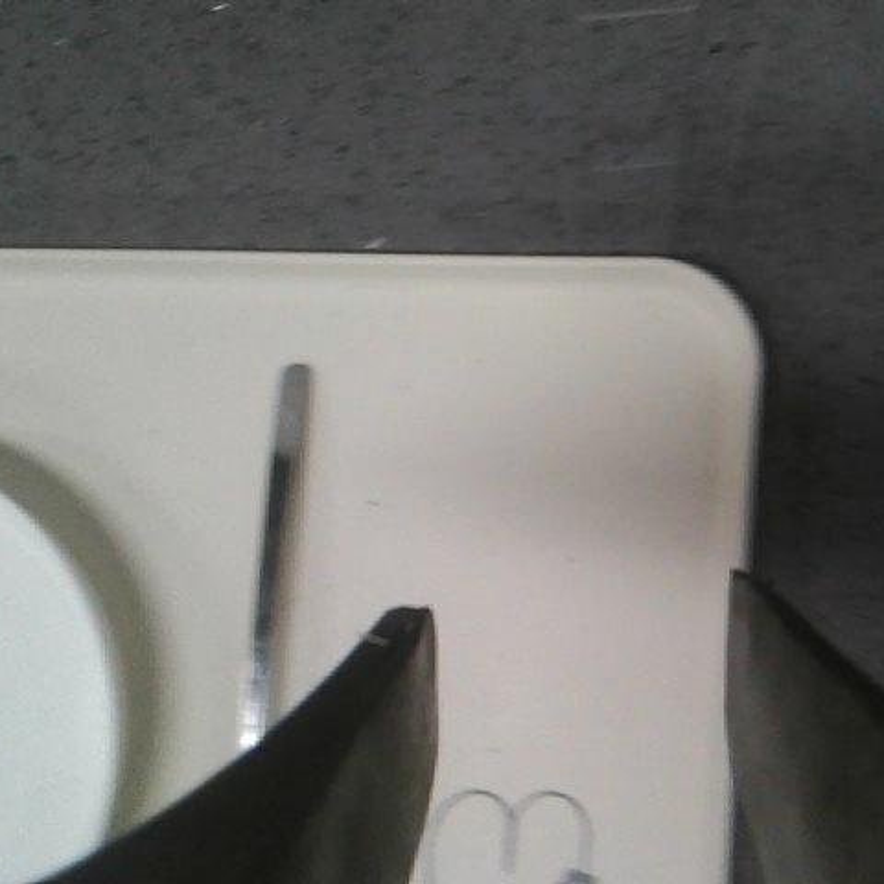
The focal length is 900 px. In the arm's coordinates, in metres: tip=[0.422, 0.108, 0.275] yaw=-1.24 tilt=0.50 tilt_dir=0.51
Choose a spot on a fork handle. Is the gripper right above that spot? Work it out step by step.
Fork handle: pixel (277, 535)
Spot straight below the gripper: (640, 594)
Gap right in the image ≈ -0.107 m
Gap up in the image ≈ 0.020 m
Image right, in the arm's axes = (cos(yaw), sin(yaw)) = (cos(-1.24), sin(-1.24)) = (0.325, -0.946)
Image up, in the arm's axes = (-sin(yaw), cos(yaw)) = (0.946, 0.325)
Move = gap right × image right + gap up × image up = -0.107 × (0.325, -0.946) + 0.020 × (0.946, 0.325) = (-0.016, 0.108) m
Target = tip + move = (0.422, 0.108) + (-0.016, 0.108) = (0.406, 0.216) m
Distance to move = √((-0.016)² + 0.108²) = 0.109 m
Lined up (within 0.02 m)? 0.109 ≥ 0.02, so no
